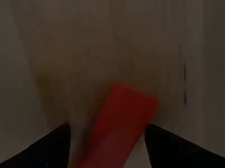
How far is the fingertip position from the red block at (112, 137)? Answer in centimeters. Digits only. 0.5
